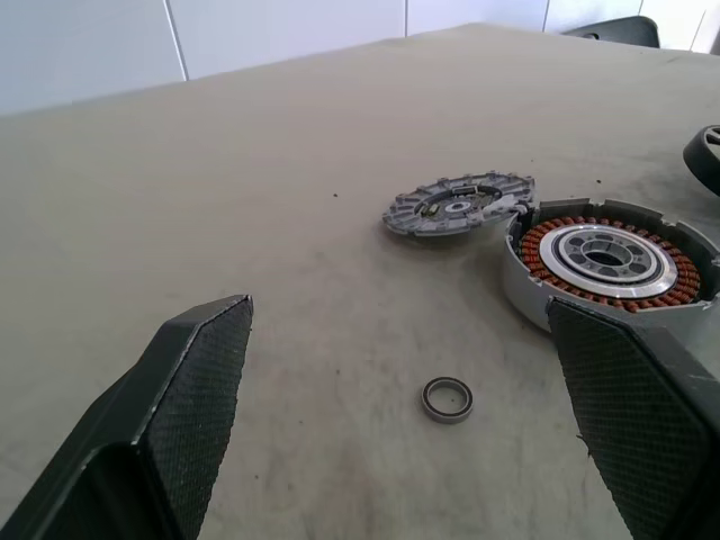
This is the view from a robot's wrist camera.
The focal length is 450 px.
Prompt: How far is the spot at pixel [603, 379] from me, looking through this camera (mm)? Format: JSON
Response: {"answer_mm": 80}

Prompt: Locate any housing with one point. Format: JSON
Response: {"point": [606, 263]}

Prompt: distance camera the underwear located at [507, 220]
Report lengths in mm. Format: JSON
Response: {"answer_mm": null}

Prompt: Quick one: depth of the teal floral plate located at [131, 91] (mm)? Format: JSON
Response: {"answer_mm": null}

